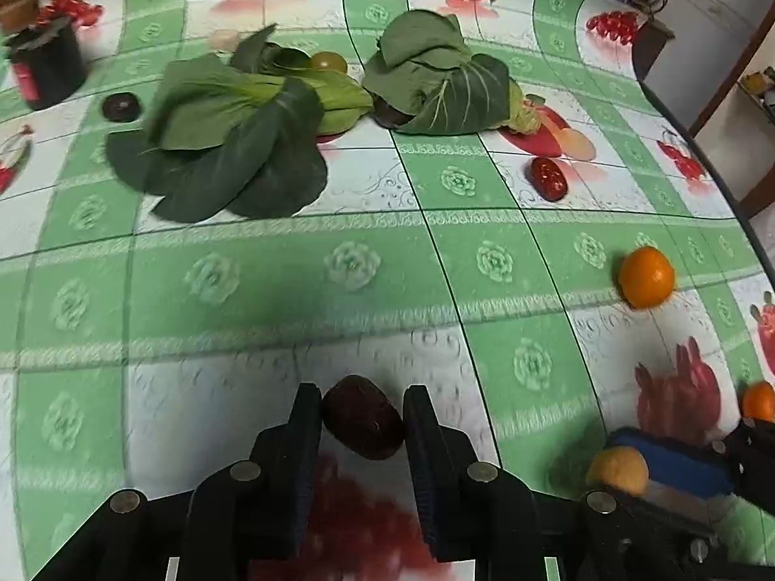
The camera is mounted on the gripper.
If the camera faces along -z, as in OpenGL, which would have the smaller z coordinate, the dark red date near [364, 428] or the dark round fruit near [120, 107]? the dark round fruit
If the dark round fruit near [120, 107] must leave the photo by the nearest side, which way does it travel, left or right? left
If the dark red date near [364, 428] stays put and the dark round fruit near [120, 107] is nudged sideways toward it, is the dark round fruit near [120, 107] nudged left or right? right
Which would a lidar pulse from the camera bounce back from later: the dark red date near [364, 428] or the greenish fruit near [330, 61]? the greenish fruit
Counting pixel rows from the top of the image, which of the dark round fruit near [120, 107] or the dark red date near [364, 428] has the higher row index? the dark red date
